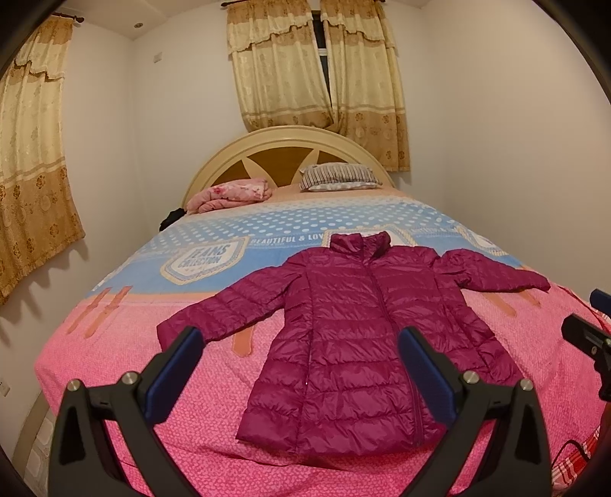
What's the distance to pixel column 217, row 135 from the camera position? 178.3 cm from the camera.
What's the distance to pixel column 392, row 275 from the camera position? 55.0 cm from the camera.
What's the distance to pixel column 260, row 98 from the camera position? 164.2 cm from the camera.
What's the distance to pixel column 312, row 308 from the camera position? 44.9 cm from the camera.
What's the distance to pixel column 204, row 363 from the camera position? 37.2 cm from the camera.
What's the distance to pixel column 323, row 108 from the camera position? 166.1 cm from the camera.
